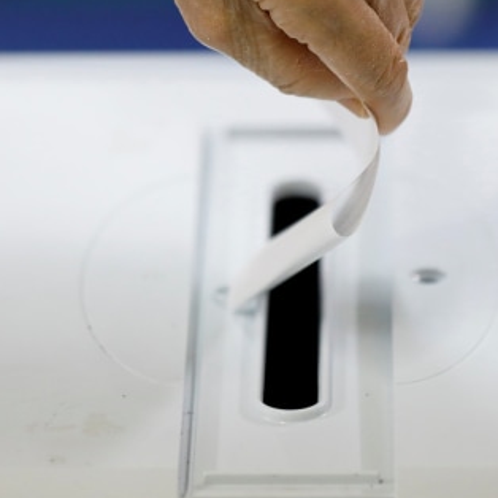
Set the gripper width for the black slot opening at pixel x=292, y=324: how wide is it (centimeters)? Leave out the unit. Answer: 1.9
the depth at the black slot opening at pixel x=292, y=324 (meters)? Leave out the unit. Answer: 0.886
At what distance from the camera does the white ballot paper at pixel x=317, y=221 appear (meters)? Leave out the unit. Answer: 0.847
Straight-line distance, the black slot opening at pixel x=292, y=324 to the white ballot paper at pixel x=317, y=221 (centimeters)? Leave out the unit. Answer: 5.5
